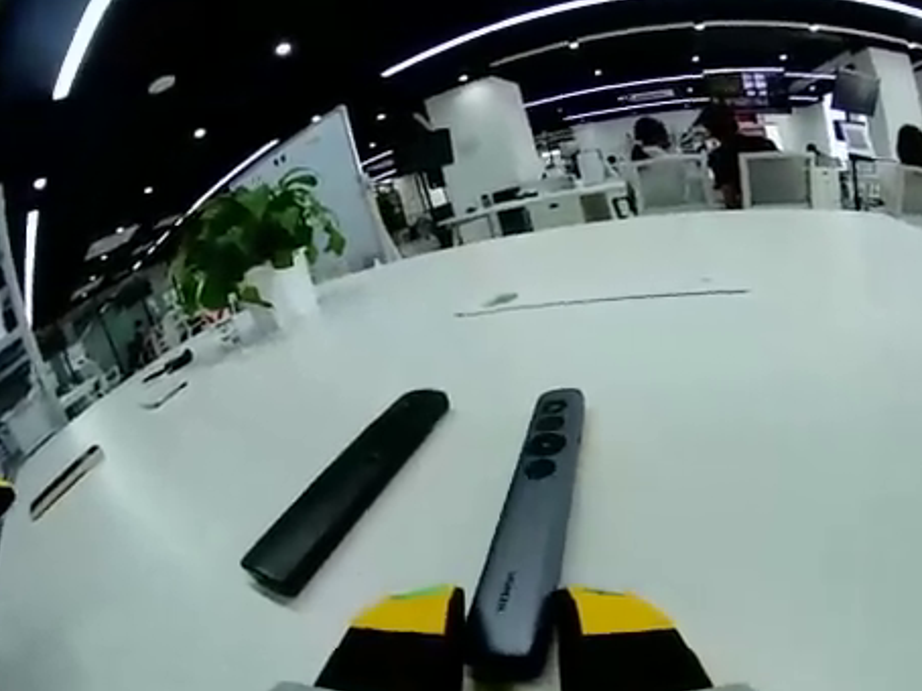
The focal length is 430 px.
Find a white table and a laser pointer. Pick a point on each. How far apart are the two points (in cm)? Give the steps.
White table: pixel (831, 470), depth ≈ 13.2 cm
Laser pointer: pixel (524, 529), depth ≈ 13.9 cm
Difference across the image ≈ 12.5 cm
Depth difference = 13.9 − 13.2 = 0.7 cm
Straight-line distance = √(difference across the image² + depth difference²) = √(12.5² + 0.7²) = 12.5 cm
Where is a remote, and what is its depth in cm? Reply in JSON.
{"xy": [346, 486], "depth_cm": 18.7}
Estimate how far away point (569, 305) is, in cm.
38.8
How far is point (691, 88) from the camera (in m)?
4.755
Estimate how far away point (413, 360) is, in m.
0.356
